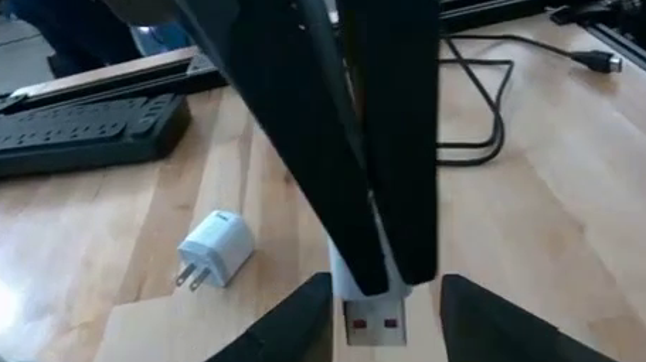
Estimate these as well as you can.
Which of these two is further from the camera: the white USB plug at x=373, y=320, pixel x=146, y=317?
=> pixel x=146, y=317
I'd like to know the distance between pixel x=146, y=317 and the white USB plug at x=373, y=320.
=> 26.1cm
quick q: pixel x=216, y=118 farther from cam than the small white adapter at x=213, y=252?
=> yes
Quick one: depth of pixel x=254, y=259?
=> 32.3cm
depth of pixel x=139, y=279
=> 33.2cm
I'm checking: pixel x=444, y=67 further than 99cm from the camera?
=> no
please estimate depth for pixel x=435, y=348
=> 23.5cm
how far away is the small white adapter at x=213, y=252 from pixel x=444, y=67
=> 32.8cm
